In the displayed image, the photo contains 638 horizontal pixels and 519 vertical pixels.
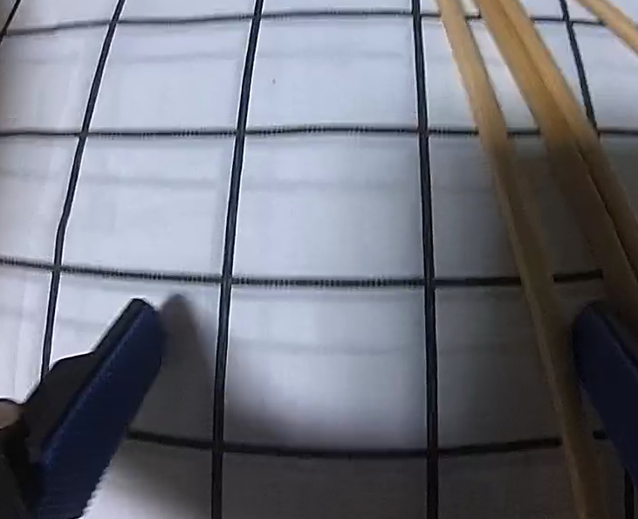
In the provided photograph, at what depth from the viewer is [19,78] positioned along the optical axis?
14.7 cm

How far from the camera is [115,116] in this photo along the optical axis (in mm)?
141

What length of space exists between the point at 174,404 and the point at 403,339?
5.5cm

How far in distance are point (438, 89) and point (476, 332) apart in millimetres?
64

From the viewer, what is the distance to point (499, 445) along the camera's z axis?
111 mm

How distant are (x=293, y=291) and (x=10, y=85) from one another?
0.12m

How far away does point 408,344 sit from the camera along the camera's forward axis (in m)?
0.12

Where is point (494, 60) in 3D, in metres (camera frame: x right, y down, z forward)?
(0.048, -0.054, 0.135)

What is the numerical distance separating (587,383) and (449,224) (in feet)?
0.16

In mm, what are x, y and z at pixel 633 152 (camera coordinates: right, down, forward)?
(85, -26, 125)

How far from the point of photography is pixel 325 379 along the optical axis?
119mm

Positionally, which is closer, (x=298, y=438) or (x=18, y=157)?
(x=298, y=438)

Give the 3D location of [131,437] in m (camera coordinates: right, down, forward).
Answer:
(-0.045, 0.044, 0.118)

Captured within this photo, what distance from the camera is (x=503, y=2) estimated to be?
13.8 centimetres

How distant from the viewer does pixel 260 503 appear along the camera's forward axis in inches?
4.42

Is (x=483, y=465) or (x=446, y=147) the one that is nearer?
(x=483, y=465)

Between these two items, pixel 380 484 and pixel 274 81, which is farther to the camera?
pixel 274 81

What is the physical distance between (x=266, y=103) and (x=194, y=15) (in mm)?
42

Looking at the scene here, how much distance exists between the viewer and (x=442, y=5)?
0.459ft

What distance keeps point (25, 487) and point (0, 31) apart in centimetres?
15.9

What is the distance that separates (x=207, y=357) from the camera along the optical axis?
0.400 ft
